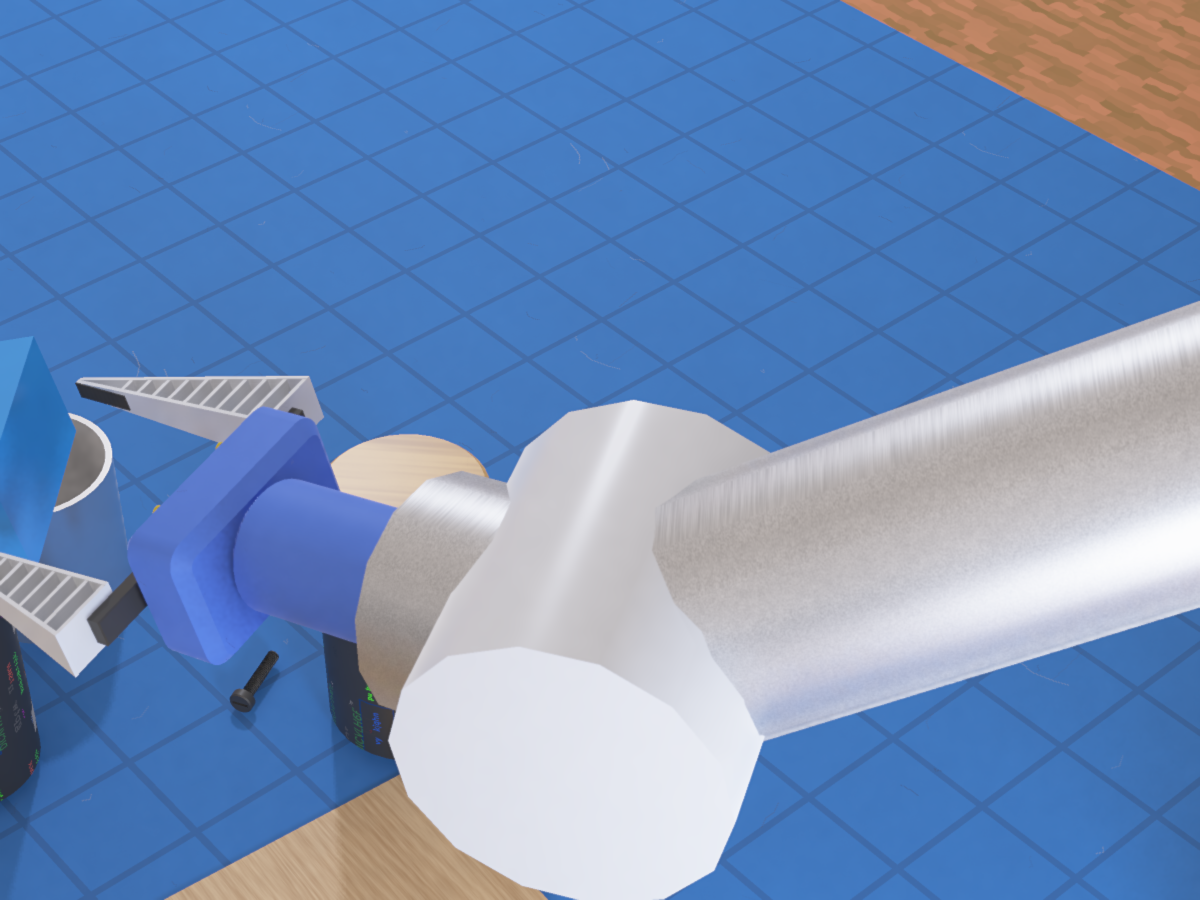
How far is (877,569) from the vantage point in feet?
2.188

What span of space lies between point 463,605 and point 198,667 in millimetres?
455

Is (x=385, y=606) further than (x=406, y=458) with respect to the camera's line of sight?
No

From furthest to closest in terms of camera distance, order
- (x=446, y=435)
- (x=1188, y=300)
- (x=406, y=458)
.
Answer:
(x=1188, y=300), (x=446, y=435), (x=406, y=458)

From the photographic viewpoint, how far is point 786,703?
693 millimetres

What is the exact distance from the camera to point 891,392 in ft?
4.222

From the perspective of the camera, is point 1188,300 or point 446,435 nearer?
point 446,435

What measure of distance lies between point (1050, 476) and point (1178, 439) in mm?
35

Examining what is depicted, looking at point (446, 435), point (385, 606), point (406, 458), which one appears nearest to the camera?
point (385, 606)

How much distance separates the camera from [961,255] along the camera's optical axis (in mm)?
1383

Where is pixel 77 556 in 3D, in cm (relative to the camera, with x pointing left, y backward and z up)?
(24.3, -111.5, -4.9)

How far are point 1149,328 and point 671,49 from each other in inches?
36.57

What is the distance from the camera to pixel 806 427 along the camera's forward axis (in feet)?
4.148

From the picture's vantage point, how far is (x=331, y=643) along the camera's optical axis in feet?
3.447

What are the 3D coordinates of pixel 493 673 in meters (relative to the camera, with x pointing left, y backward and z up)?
(0.030, -0.677, -0.063)

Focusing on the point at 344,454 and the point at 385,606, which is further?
the point at 344,454

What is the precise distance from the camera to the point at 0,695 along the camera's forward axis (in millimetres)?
1026

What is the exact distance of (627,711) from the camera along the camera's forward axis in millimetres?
670

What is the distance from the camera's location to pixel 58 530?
1.100 metres

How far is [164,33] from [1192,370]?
1.063m

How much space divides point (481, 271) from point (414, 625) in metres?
0.658

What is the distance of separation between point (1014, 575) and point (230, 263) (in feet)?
2.633

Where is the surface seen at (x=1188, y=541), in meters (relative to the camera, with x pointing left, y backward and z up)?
(-0.157, -0.641, -0.024)
